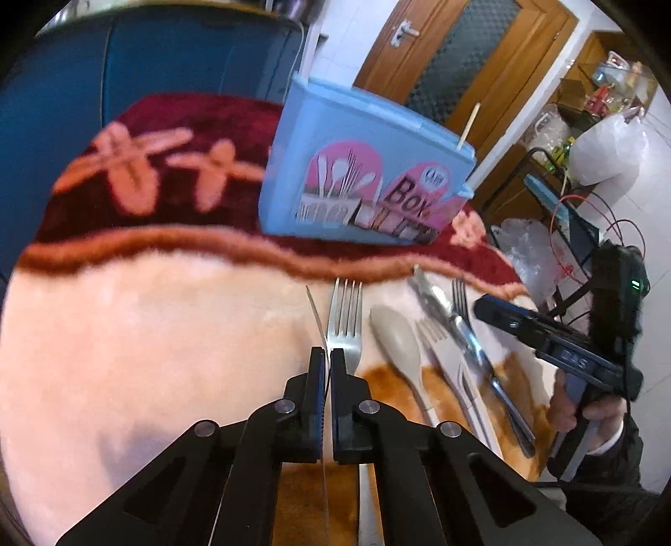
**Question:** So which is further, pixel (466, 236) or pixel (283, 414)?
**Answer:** Pixel (466, 236).

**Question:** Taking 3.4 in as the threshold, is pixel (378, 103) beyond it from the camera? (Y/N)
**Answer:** Y.

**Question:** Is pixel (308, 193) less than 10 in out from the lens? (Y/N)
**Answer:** Y.

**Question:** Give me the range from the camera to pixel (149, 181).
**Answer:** 6.5 in.

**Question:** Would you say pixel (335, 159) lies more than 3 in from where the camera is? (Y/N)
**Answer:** Y.

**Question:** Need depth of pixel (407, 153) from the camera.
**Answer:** 5.9 in.

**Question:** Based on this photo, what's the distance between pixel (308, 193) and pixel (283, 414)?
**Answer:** 5.4 in.

